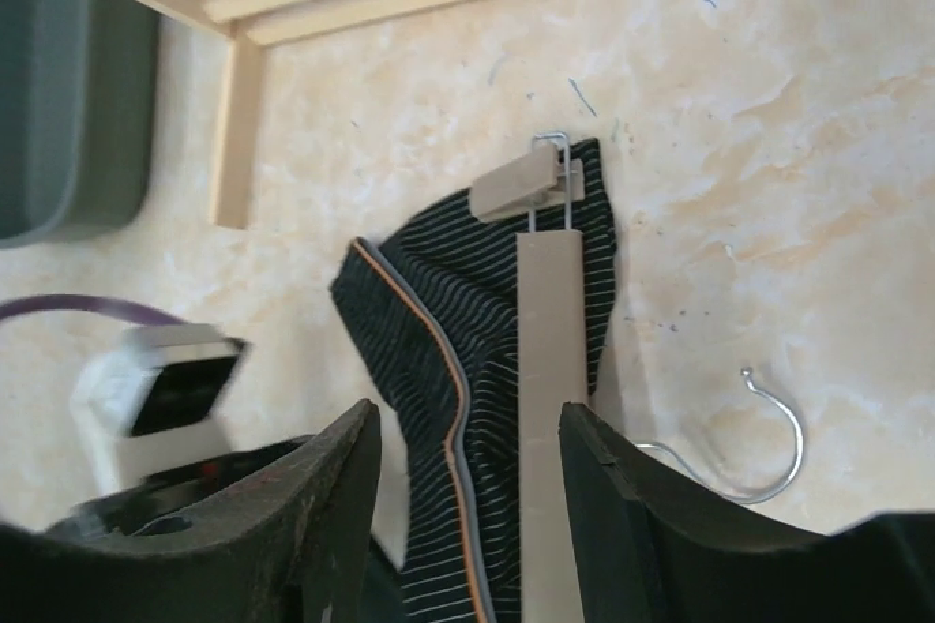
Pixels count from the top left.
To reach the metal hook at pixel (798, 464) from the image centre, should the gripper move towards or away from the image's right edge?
towards
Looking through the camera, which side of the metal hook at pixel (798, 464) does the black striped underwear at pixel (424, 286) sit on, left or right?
left
